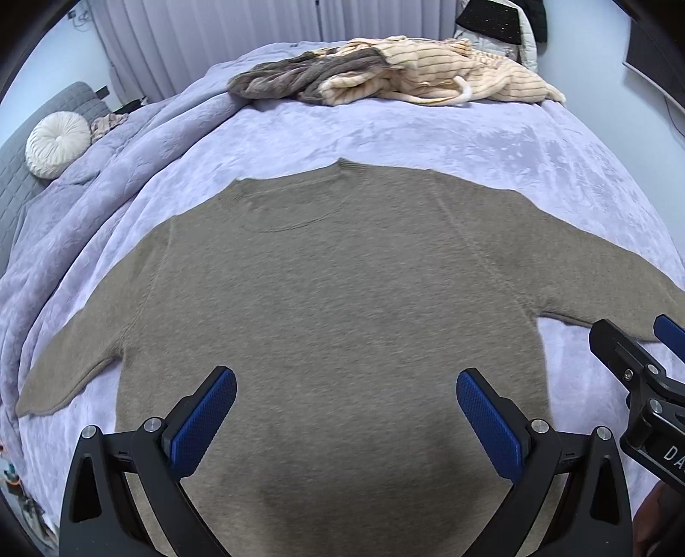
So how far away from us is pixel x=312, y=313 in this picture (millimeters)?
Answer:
Estimated at 215 millimeters.
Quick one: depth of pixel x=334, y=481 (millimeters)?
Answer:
149 millimeters or so.
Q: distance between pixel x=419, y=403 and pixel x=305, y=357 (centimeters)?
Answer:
They're about 9.2 centimeters apart.
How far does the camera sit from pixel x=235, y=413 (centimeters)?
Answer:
Pixel x=235, y=413 sits about 18.0 centimeters away.
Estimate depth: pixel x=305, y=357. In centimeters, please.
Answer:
Approximately 19.8 centimeters.
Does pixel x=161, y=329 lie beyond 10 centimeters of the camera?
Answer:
yes
